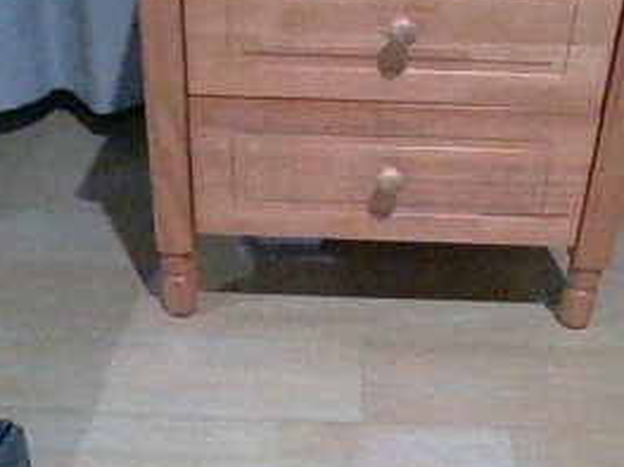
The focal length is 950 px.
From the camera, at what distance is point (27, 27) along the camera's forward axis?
119.3 cm

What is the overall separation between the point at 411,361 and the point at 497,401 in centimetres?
9.4

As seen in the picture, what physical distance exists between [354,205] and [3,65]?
57.6cm

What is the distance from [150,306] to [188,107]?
0.257m

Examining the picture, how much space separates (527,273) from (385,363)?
0.238 meters

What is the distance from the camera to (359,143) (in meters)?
0.835

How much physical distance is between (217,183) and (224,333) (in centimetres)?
17.6

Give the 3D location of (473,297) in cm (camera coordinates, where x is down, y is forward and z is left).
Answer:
(6.9, 101.9, -17.4)

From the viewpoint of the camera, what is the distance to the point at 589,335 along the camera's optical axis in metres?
0.960

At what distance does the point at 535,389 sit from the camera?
2.899 ft

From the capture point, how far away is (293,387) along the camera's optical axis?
0.883 m

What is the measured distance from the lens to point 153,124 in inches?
32.86

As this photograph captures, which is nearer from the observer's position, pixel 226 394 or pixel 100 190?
pixel 226 394

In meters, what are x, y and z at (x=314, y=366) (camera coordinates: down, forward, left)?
(0.129, 0.912, -0.002)

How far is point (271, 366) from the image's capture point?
0.911 m

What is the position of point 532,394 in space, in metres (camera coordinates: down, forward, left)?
(0.151, 0.877, -0.206)

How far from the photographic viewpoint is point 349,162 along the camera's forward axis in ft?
2.770

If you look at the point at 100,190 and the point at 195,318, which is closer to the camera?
the point at 195,318

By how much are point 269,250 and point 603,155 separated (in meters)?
0.410

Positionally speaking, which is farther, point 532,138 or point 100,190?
point 100,190

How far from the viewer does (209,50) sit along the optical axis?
2.620 feet
